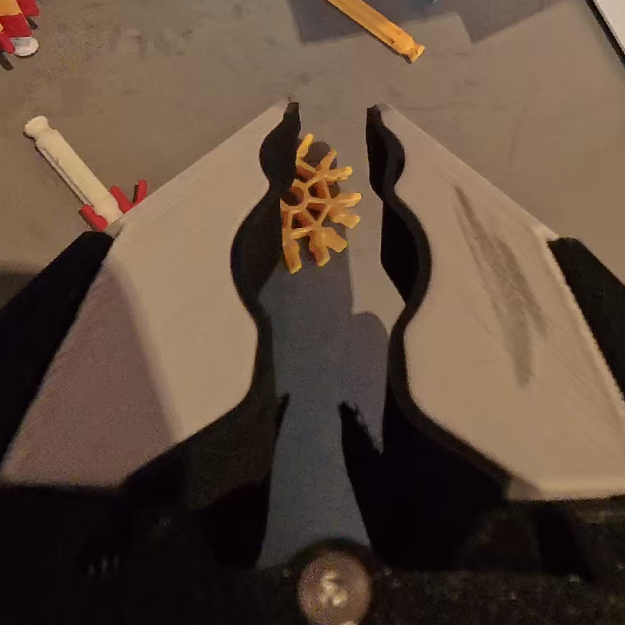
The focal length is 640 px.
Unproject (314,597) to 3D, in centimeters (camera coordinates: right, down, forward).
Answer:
(0.0, 2.2, 5.8)

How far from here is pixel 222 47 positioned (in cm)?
17.2

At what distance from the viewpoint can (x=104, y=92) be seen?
0.160 metres

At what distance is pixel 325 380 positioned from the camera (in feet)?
0.537

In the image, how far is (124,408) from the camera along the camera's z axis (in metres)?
0.075

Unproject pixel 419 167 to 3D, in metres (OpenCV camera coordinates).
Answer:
(0.018, -0.026, 0.109)

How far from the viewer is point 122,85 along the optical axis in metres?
0.162

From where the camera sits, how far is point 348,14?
18.3cm

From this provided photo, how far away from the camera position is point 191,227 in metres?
0.097

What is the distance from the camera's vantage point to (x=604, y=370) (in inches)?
3.03

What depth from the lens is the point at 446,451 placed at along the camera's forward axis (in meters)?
0.073
